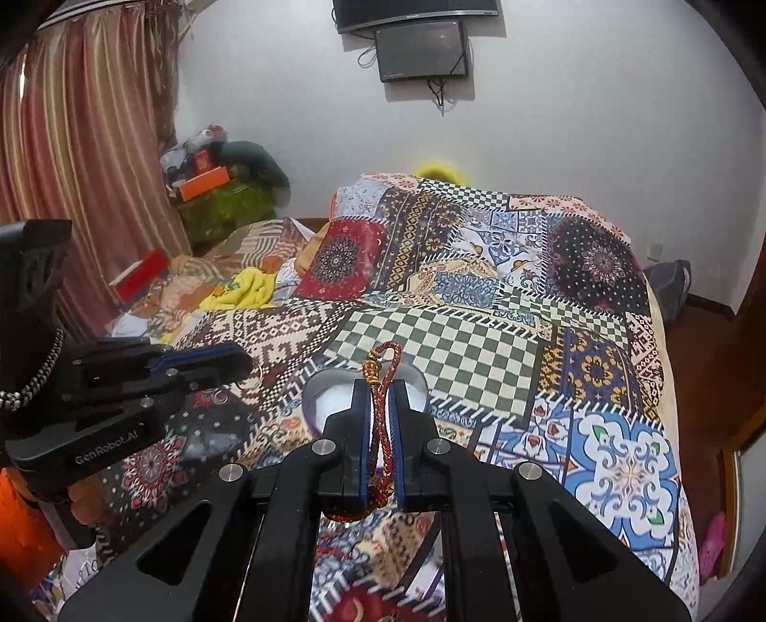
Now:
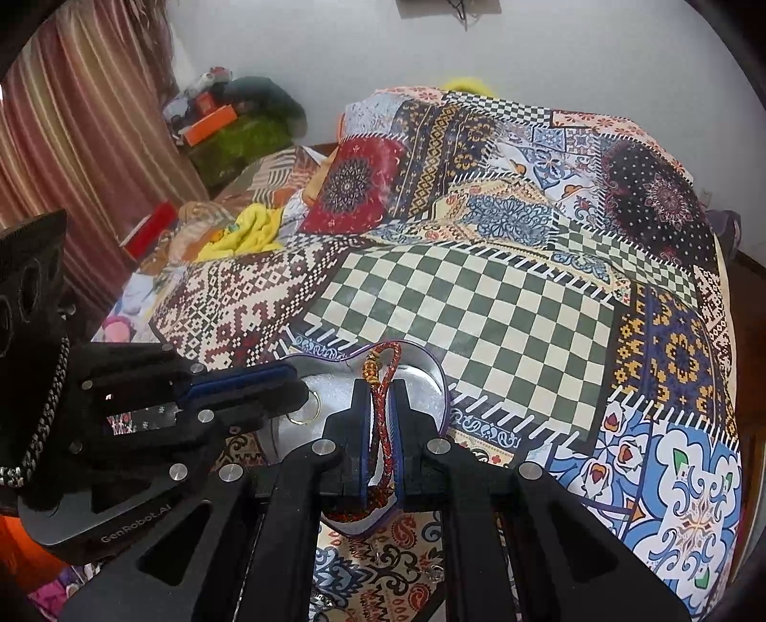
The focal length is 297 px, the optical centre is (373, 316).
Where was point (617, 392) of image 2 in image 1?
[542, 393]
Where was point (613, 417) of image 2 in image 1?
[541, 408]
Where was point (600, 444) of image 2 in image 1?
[532, 423]
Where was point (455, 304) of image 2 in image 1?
[427, 344]
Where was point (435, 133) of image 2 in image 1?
[411, 219]
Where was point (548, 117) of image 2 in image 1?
[505, 202]
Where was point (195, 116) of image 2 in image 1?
[191, 171]
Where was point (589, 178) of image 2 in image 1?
[535, 253]
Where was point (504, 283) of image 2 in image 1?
[460, 330]
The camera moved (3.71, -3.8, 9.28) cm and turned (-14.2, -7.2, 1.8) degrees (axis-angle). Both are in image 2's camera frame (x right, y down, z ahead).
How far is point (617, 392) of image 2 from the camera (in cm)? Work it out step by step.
Match in image 1: (542, 393)
Lens distortion: too large to triangulate
Depth ~ 13.0 cm
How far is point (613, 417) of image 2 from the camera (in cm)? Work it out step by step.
Match in image 1: (541, 408)
Lens distortion: too large to triangulate
Depth ~ 12.3 cm
